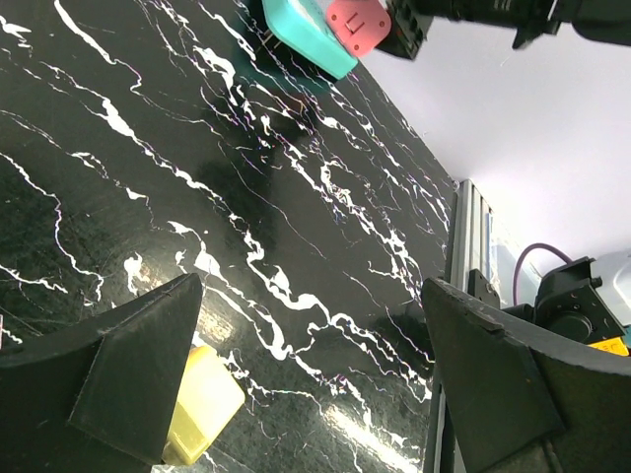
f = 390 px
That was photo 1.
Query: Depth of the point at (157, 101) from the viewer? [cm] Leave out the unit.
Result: 27.5
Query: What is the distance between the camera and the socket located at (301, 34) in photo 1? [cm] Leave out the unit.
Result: 39.1
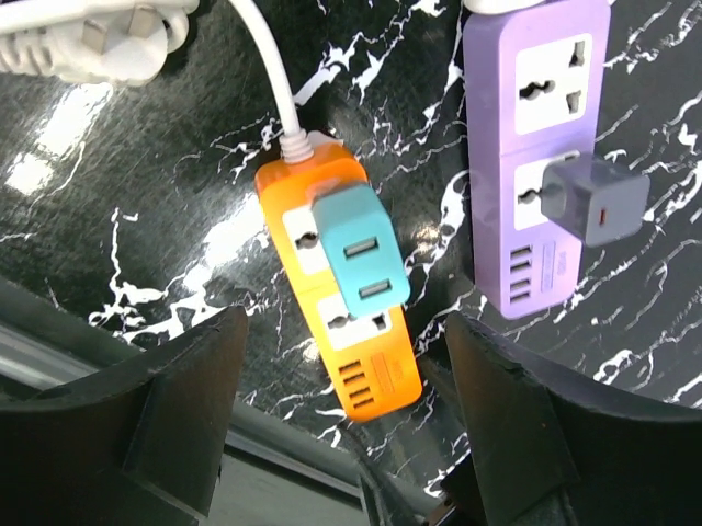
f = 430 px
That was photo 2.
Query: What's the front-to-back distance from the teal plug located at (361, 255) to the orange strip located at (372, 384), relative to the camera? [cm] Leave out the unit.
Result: 9.5
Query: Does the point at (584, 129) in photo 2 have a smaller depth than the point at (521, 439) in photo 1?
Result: no
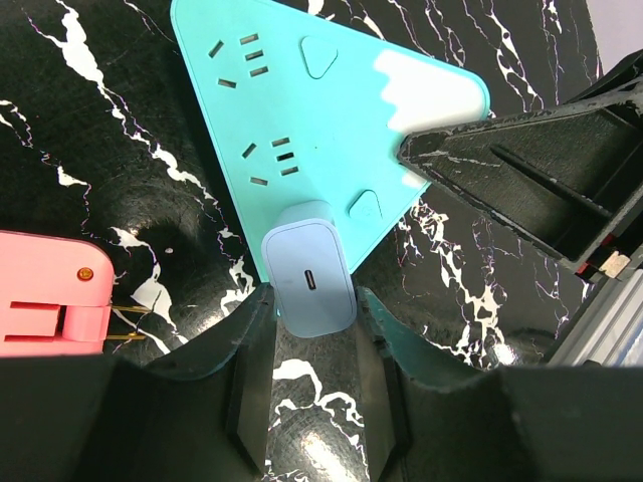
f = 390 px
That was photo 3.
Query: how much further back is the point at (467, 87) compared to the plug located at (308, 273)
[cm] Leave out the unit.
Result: 2.1
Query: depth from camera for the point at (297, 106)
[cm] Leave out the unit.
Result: 16.0
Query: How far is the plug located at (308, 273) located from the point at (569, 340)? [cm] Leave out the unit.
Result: 36.0
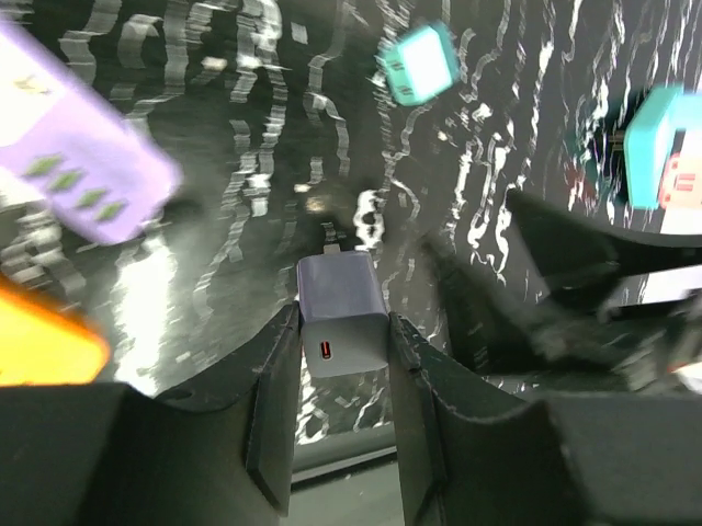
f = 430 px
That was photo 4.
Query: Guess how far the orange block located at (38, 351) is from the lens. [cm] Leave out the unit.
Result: 19.5
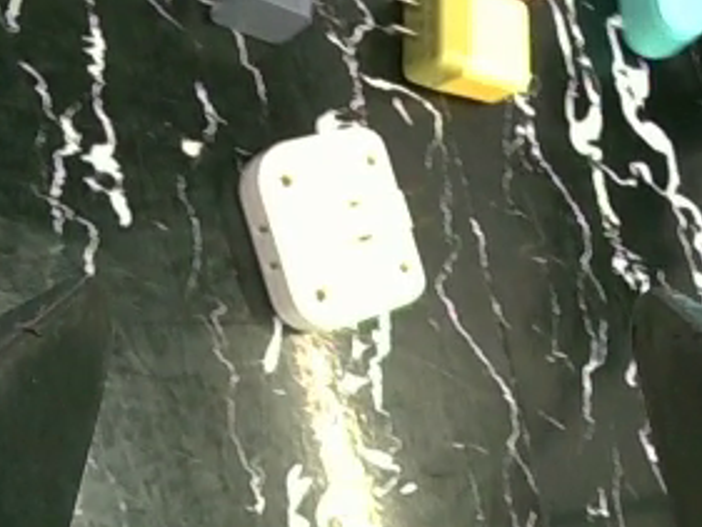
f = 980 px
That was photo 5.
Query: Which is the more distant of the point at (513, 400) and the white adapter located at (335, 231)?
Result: point at (513, 400)
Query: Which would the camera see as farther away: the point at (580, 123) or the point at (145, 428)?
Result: point at (580, 123)
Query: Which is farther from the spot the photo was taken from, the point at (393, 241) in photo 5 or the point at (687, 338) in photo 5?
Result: point at (393, 241) in photo 5
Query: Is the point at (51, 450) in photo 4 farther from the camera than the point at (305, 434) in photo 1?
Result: no
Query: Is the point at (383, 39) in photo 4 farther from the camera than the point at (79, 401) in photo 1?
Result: yes
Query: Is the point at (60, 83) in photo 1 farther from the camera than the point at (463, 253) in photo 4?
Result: no
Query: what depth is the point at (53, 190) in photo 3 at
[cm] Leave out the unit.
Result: 16.1
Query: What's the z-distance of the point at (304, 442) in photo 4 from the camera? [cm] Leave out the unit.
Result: 33.7
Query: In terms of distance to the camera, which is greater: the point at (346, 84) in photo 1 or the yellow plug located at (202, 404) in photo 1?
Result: point at (346, 84) in photo 1
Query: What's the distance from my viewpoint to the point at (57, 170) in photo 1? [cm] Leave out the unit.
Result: 21.0
